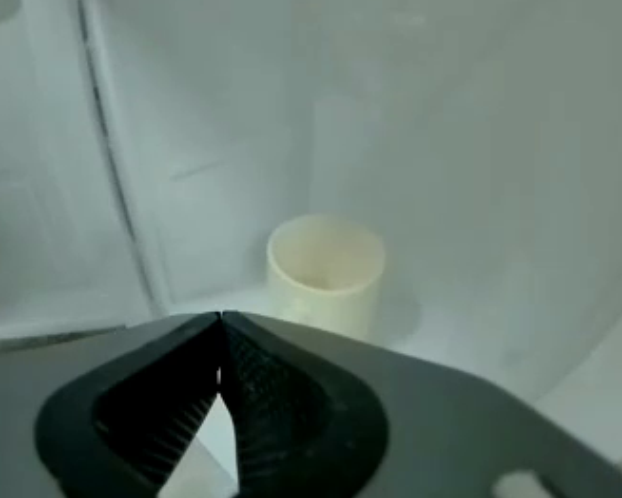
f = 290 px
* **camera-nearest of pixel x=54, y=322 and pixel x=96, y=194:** Pixel x=96, y=194.
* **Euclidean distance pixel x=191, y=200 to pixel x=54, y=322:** 20.3 centimetres.
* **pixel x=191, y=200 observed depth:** 21.6 centimetres.
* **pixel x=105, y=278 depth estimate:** 22.1 centimetres.
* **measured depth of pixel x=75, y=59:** 10.6 centimetres.
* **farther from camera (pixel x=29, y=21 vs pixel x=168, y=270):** Pixel x=168, y=270.
